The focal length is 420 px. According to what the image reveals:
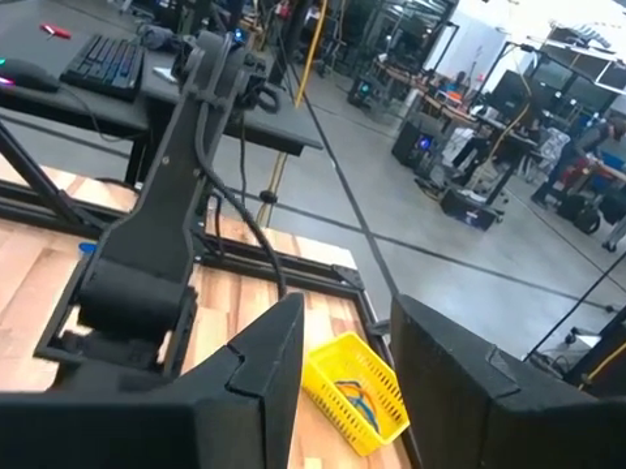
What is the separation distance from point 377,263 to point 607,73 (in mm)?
4294

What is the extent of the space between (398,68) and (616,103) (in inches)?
104.75

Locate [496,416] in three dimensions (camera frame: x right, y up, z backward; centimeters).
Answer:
(2.5, -2.5, -5.8)

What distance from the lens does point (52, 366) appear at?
463 mm

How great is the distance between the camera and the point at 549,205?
560.1 cm

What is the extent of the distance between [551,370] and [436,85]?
3.770 meters

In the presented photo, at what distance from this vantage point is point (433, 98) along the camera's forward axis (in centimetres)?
500.6

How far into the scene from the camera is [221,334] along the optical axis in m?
0.607

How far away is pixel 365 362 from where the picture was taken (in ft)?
2.071

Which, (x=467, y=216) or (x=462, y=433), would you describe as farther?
(x=467, y=216)

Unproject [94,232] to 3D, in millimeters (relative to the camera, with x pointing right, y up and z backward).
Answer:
(-336, 3, -650)

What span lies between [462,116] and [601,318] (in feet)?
8.010

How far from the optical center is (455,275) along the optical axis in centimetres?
317.4

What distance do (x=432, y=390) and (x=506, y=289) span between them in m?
3.604

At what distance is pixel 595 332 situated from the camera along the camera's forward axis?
310.5 centimetres

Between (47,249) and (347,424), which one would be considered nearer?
(347,424)

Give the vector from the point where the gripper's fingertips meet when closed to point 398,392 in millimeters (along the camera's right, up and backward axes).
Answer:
(110, -205, -486)

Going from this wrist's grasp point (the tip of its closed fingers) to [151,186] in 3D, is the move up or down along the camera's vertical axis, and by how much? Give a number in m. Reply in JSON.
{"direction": "up", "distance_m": 0.053}

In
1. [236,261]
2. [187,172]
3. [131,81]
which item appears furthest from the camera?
[131,81]

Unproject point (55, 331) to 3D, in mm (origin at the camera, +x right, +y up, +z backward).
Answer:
(-156, -59, -254)

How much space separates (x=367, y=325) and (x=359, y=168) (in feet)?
12.268

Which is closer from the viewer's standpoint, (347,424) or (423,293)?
(347,424)

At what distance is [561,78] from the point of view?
492.1 cm

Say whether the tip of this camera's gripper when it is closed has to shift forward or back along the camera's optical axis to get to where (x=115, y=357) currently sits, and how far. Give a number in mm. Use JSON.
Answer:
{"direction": "forward", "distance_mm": 155}

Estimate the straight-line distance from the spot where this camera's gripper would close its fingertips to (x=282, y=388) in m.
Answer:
0.039

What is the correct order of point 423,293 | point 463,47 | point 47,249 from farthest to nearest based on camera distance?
point 463,47 > point 423,293 > point 47,249

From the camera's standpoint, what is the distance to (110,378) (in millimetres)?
252
